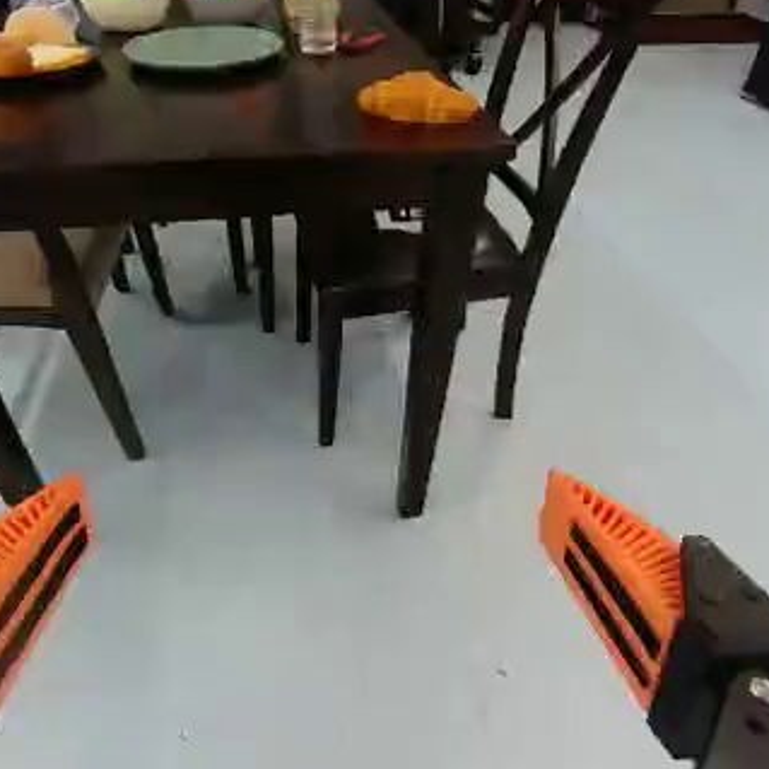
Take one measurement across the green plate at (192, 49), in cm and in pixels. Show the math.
Real size ≈ 24.3 cm
Edges: (124, 49), (283, 49)
Size in pixels = 283 - 124 = 159 px
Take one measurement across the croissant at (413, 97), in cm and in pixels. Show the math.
Real size ≈ 13.2 cm
Edges: (357, 97), (471, 97)
Size in pixels = 471 - 357 = 114 px
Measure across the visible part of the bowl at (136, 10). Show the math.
Real size ≈ 13.7 cm
Edges: (85, 10), (167, 10)
Size in pixels = 167 - 85 = 82 px
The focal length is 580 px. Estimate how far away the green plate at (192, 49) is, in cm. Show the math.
Depth = focal length * real size / size in pixels = 580 * 24.3 / 159 = 88.6 cm
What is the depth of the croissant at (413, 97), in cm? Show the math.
Depth = focal length * real size / size in pixels = 580 * 13.2 / 114 = 67.2 cm
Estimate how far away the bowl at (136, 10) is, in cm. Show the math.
Depth = focal length * real size / size in pixels = 580 * 13.7 / 82 = 96.9 cm
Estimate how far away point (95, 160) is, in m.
0.603
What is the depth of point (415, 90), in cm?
65.9
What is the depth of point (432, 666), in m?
0.886
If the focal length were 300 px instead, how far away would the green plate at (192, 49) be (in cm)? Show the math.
Depth = focal length * real size / size in pixels = 300 * 24.3 / 159 = 45.8 cm
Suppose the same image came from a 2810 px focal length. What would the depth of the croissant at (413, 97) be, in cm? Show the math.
Depth = focal length * real size / size in pixels = 2810 * 13.2 / 114 = 325.4 cm
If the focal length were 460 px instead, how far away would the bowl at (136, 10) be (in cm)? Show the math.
Depth = focal length * real size / size in pixels = 460 * 13.7 / 82 = 76.9 cm
